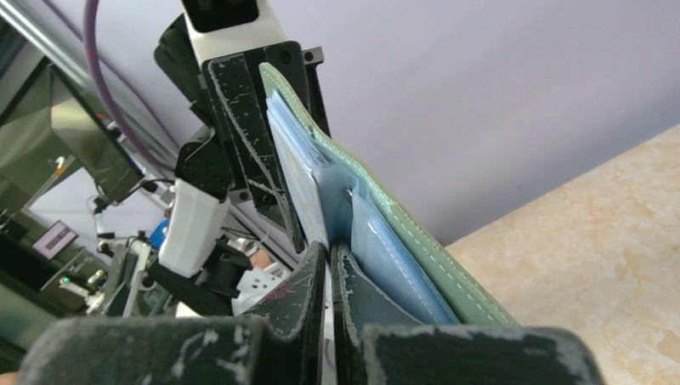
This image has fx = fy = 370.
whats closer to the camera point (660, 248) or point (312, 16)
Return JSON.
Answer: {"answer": "point (660, 248)"}
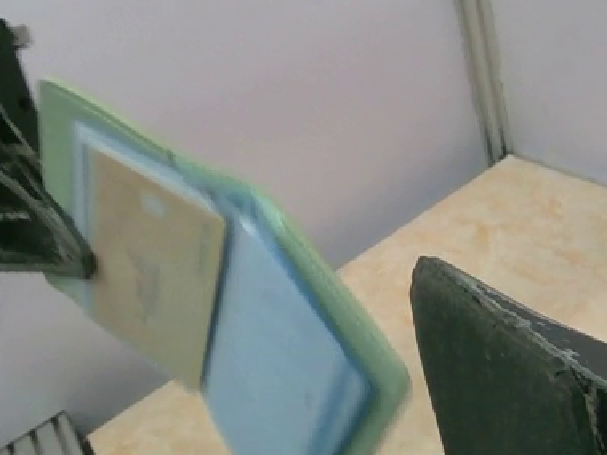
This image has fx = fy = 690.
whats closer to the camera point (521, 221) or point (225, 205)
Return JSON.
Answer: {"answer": "point (225, 205)"}
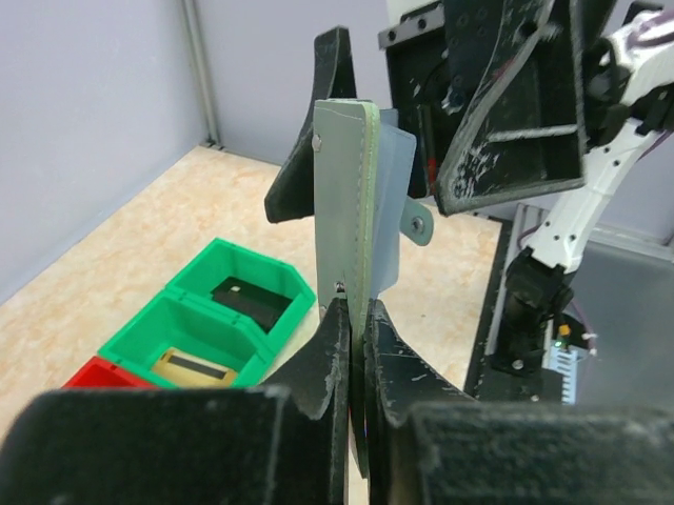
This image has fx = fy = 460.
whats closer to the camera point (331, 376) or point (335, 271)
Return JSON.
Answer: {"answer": "point (331, 376)"}
